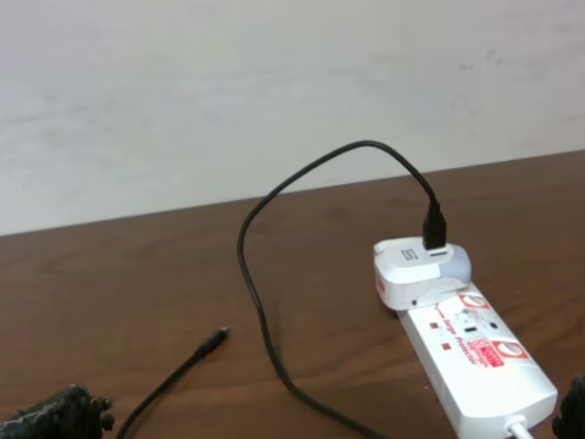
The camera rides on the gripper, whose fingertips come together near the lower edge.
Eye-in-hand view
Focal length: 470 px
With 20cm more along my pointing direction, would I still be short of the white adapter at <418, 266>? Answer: Yes.
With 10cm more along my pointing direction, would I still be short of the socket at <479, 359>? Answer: Yes.
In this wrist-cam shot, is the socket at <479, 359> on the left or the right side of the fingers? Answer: For the socket at <479, 359>, it's right.
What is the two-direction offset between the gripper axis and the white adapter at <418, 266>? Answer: The sideways and vertical offset from the gripper's axis to the white adapter at <418, 266> is 0.074m to the right and 0.080m down.
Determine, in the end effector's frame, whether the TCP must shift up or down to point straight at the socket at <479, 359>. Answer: To aim directly at the socket at <479, 359>, the end effector must shift, in its own frame, down.
